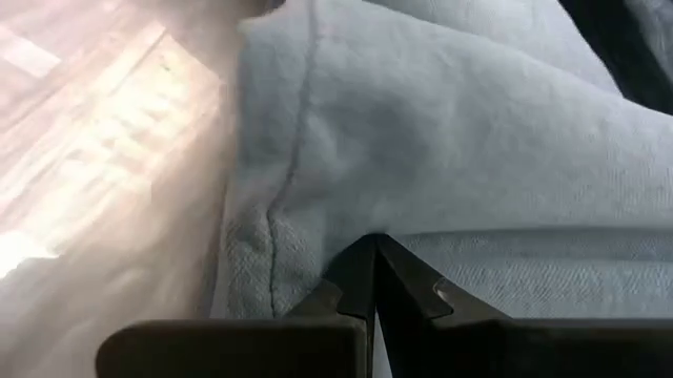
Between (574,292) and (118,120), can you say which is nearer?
(118,120)

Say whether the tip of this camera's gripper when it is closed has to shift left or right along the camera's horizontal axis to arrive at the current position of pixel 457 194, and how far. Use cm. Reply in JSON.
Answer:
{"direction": "right", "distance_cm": 2.7}

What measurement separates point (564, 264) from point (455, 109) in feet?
0.247

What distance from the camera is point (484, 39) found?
0.368ft

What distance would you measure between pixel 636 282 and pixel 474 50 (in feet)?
0.361

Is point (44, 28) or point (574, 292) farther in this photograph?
point (574, 292)

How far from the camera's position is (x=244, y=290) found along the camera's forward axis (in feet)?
0.285

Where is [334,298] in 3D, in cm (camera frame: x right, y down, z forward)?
(-0.1, 2.1, 6.5)

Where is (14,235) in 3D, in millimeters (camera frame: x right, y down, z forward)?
(-61, 8, 63)

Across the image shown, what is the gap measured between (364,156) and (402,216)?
0.88 inches

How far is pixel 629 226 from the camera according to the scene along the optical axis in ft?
0.423

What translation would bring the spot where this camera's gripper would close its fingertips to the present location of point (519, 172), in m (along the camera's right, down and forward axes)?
(0.050, -0.025, 0.004)

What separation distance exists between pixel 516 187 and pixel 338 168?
0.063m

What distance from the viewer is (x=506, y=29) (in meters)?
0.121

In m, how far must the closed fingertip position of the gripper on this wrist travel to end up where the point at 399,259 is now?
0.025

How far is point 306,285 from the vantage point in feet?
0.291

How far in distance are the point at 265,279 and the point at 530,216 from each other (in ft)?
0.305

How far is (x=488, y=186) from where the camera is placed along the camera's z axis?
4.35 inches

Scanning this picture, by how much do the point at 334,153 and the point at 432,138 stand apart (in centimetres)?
3.0

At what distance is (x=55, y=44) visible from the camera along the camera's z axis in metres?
0.071

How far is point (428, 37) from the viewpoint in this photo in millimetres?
107

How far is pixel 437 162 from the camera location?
0.103 metres

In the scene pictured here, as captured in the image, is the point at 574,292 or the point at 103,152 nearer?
the point at 103,152

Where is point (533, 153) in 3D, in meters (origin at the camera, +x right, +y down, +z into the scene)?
(0.065, -0.013, 0.113)
